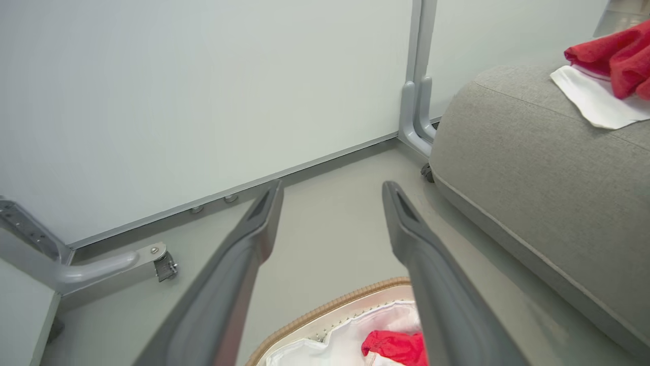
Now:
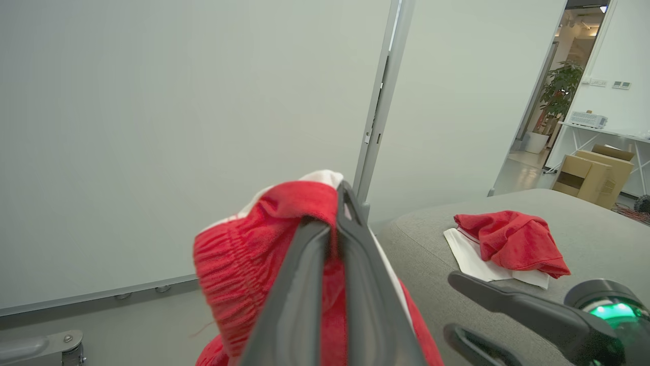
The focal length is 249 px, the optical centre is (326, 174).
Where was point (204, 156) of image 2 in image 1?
[221, 41]
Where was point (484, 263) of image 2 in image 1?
[621, 101]
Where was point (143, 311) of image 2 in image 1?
[217, 220]
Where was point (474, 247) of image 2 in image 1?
[601, 84]
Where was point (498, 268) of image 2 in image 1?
[645, 103]
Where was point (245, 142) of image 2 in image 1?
[264, 13]
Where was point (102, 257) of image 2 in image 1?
[160, 176]
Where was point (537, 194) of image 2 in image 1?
out of view
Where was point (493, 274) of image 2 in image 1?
[637, 113]
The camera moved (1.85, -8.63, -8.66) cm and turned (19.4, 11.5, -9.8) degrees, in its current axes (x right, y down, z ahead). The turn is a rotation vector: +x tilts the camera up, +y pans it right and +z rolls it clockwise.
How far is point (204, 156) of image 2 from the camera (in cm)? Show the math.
Match in image 1: (221, 41)
Lens distortion: small
Corrected for the turn = (221, 41) rotated by (-19.4, -11.5, 9.8) degrees = (192, 109)
Parallax in y = 109 - 156 = -47 px
Pixels from centre = 109 - 174 = -65 px
Depth = (focal length * move down - pixels from centre * move ahead) / parallax = (249 * (-8.63) - (-65) * (-8.66)) / (-47) = (-2148.87 - 562.9) / (-47) = -2711.77 / (-47) = 57.7 cm
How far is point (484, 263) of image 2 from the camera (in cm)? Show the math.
Match in image 1: (621, 101)
Lens distortion: too large to triangulate
Depth by eye: about 46.9 cm
